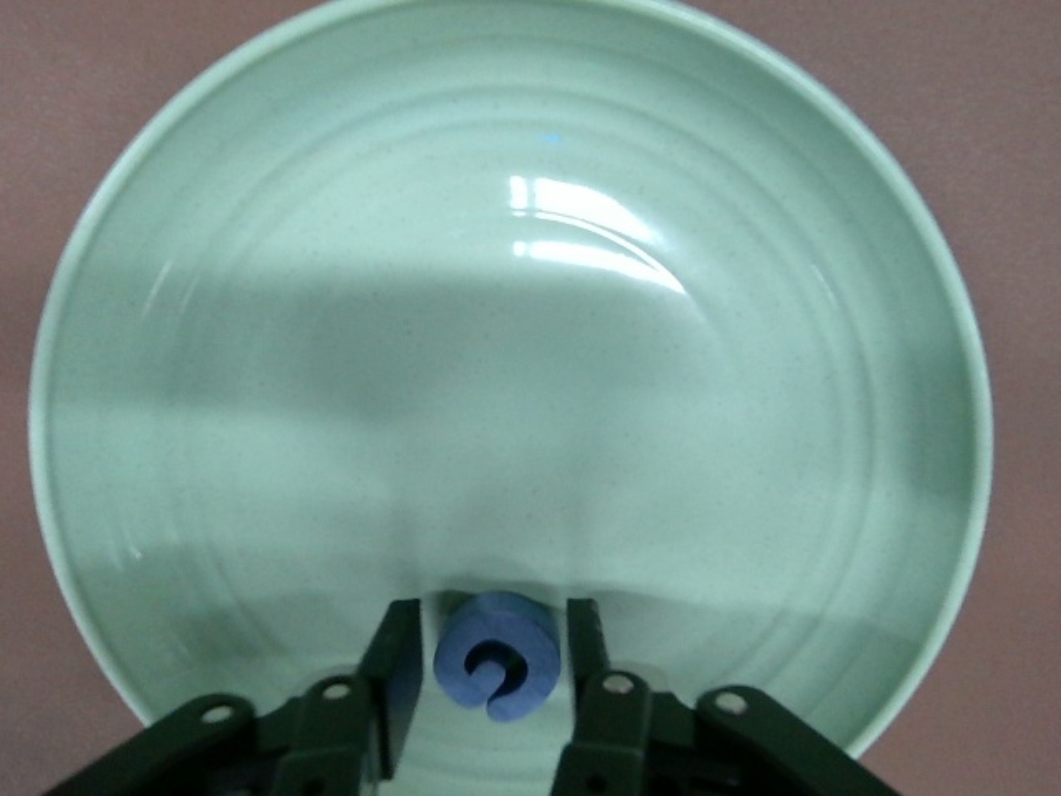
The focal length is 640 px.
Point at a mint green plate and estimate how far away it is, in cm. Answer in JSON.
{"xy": [547, 299], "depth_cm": 14.5}
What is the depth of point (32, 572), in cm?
16.5
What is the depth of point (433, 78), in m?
0.129
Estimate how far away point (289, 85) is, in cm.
12.3
